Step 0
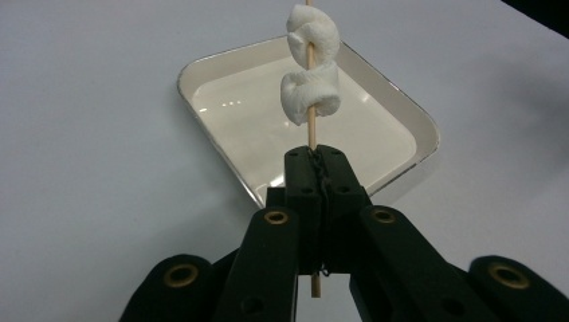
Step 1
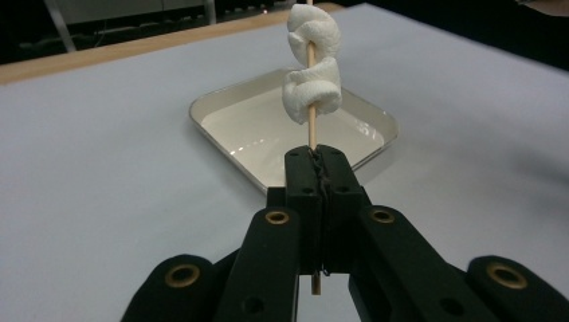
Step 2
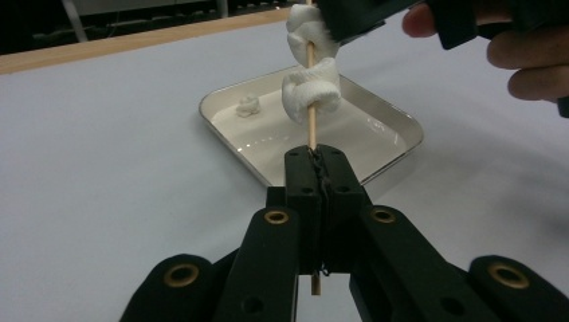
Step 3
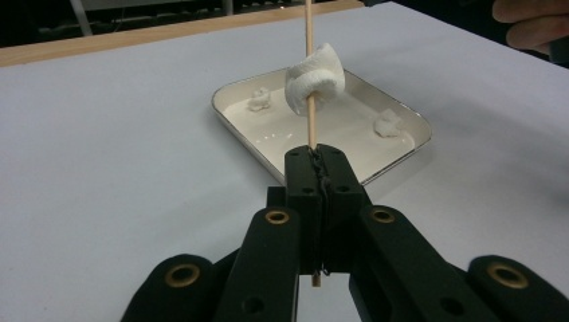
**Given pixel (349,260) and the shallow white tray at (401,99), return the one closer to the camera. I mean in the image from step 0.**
pixel (349,260)

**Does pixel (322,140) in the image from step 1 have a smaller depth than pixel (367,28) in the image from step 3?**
yes

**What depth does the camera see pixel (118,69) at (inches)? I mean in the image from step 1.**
13.5

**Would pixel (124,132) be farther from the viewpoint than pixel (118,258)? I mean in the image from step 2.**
yes

